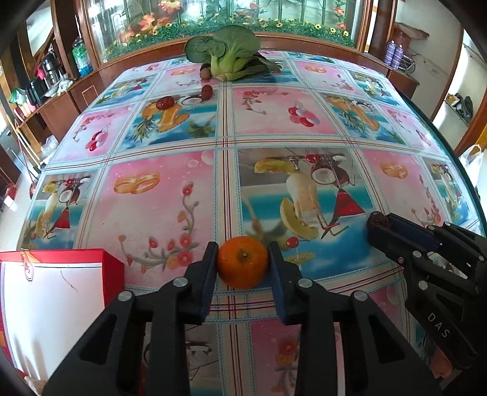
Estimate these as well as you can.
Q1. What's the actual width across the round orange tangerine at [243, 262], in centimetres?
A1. 2.9 cm

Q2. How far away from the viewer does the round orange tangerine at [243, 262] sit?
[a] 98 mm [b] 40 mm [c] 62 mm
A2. a

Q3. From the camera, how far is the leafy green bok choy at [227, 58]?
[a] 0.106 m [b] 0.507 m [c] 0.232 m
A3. c

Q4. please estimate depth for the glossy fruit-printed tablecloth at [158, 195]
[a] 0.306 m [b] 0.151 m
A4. b

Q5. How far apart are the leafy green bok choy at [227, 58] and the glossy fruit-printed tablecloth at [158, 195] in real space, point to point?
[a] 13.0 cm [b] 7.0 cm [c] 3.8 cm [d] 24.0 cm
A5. d

